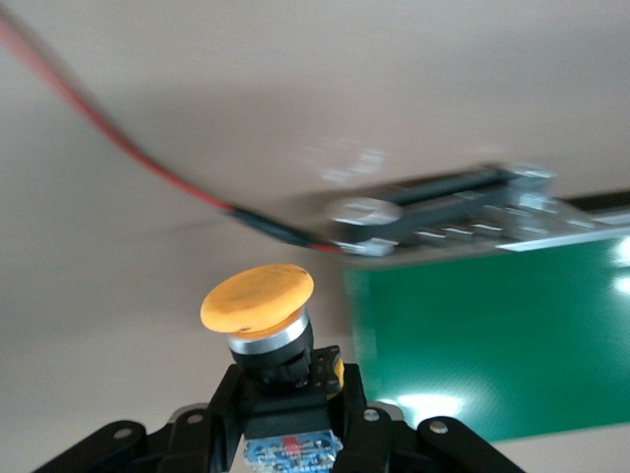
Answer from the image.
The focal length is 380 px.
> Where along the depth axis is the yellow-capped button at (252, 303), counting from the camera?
0.12 meters.
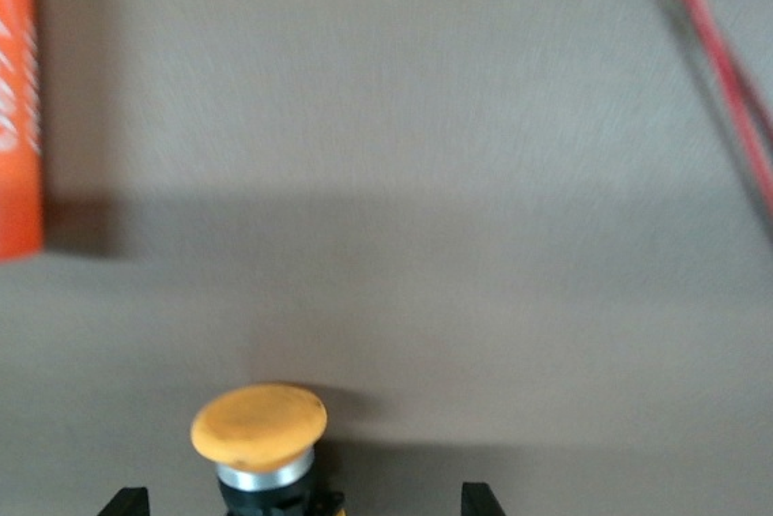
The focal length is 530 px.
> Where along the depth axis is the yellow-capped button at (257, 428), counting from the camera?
0.15 meters.
